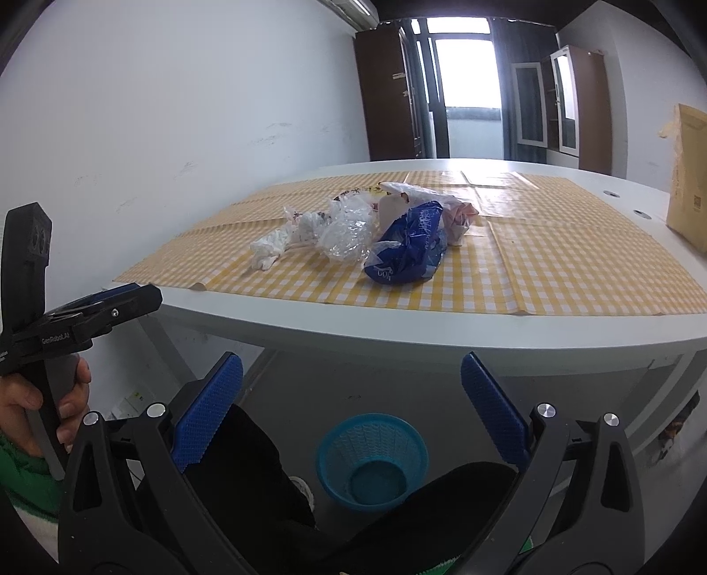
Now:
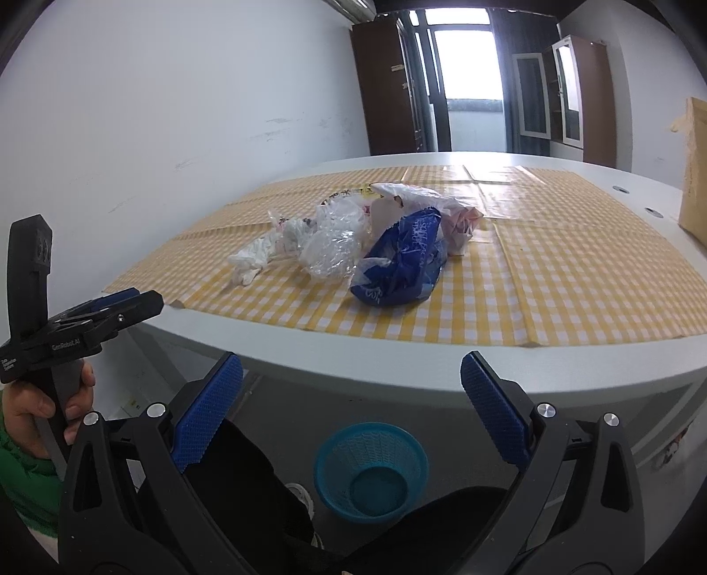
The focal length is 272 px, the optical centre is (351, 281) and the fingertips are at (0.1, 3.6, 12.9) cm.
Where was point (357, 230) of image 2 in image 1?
[368, 222]
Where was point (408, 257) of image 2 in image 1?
[416, 240]
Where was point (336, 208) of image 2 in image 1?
[348, 203]
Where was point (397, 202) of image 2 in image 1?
[404, 198]
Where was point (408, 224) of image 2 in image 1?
[414, 214]
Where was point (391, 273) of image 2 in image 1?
[400, 254]
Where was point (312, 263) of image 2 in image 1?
[330, 247]
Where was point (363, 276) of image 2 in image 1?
[376, 257]
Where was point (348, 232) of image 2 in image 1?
[361, 222]
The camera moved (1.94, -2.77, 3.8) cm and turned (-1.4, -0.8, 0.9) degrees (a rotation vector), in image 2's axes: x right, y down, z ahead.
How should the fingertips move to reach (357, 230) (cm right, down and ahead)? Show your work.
In image 1: (368, 222)
Lens distortion: small
With the camera's turn undone = (368, 222) rotated by (1.4, 0.8, -0.9) degrees = (371, 215)
Shift in y = 215 − 230 = -15 px
Pixels from centre = 215 − 281 = -66 px
Depth = (focal length × move down − pixels from centre × move ahead) ÷ shift = (272 × (-2.77) − (-66) × 3.8) ÷ (-15) = (-753.44 − (-250.8)) ÷ (-15) = -502.64 ÷ (-15) = 33.5 cm
Right of the camera = (x − centre x) × depth ÷ focal length = (357 − 351) × 33.5 ÷ 272 = 0.7 cm
Down from the camera = (y − centre y) × depth ÷ focal length = (230 − 281) × 33.5 ÷ 272 = -6.3 cm
From the fingertips = (right, down, depth) − fingertips = (0.7, -6.3, 33.5) − (0.1, 3.6, 12.9) = (0.6, -9.9, 20.6) cm
Is that point where the fingertips would close? no
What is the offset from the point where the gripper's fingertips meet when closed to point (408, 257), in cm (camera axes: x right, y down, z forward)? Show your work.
In image 1: (416, 240)
Lens distortion: small
With the camera's turn undone = (416, 240) rotated by (1.4, 0.8, -0.9) degrees = (420, 232)
Shift in y = 232 − 257 = -25 px
Pixels from centre = 232 − 281 = -49 px
Depth = (focal length × move down − pixels from centre × move ahead) ÷ shift = (272 × (-2.77) − (-49) × 3.8) ÷ (-25) = (-753.44 − (-186.2)) ÷ (-25) = -567.24 ÷ (-25) = 22.7 cm
Right of the camera = (x − centre x) × depth ÷ focal length = (408 − 351) × 22.7 ÷ 272 = 4.8 cm
Down from the camera = (y − centre y) × depth ÷ focal length = (257 − 281) × 22.7 ÷ 272 = -2.0 cm
From the fingertips = (right, down, depth) − fingertips = (4.8, -2.0, 22.7) − (0.1, 3.6, 12.9) = (4.7, -5.6, 9.8) cm
Is that point where the fingertips would close? no
